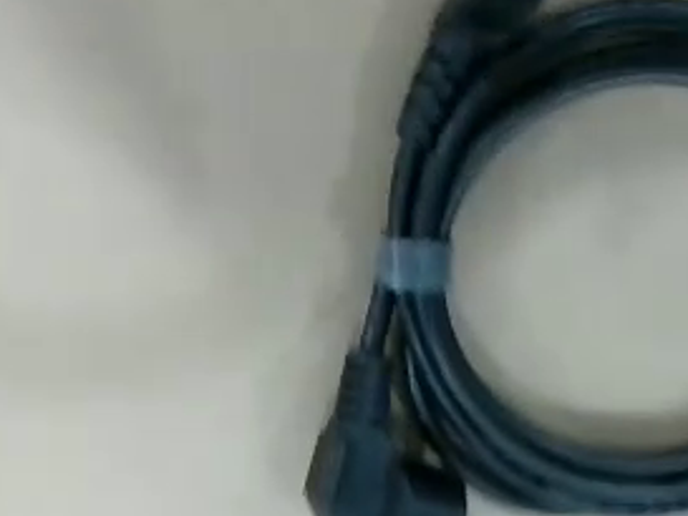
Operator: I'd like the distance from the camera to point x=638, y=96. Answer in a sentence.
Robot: In this image, the depth of point x=638, y=96 is roughly 244 millimeters.
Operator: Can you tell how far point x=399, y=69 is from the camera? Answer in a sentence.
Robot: Point x=399, y=69 lies at roughly 238 millimeters from the camera.
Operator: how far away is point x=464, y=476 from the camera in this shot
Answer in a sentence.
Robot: The distance from the camera to point x=464, y=476 is 247 millimeters.
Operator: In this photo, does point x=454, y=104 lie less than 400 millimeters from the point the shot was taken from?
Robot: yes
